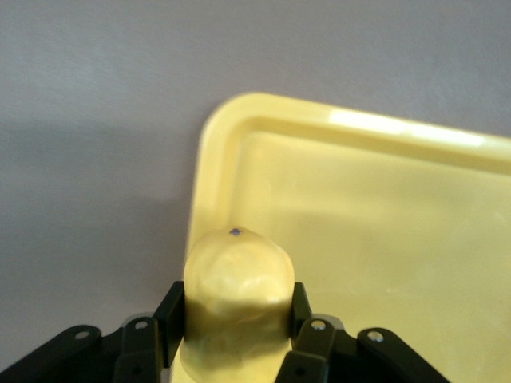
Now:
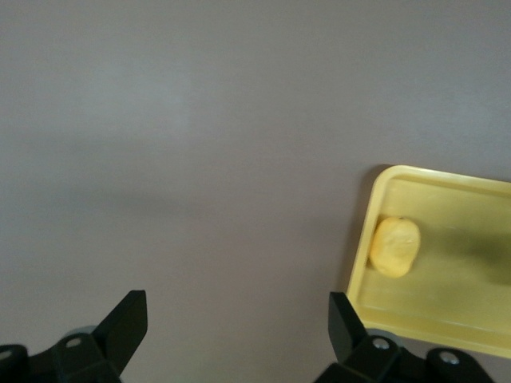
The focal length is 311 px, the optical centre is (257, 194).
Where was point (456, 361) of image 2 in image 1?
on the gripper
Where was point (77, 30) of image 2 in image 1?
out of view
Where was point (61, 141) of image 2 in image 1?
out of view
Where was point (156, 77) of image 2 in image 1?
out of view
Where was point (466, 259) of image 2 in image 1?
[389, 281]
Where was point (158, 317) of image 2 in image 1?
out of view
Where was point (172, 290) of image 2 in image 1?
out of view
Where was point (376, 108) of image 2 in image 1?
out of view
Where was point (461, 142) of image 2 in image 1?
[373, 50]
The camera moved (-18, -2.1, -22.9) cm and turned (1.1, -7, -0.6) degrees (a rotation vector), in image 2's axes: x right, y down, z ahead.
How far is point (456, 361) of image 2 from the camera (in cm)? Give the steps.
In image 1: it moves with the camera, so can't triangulate
Depth ≈ 9.4 cm
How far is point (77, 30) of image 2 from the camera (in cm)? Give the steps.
In image 1: out of view, so can't triangulate
Depth ≈ 48.0 cm
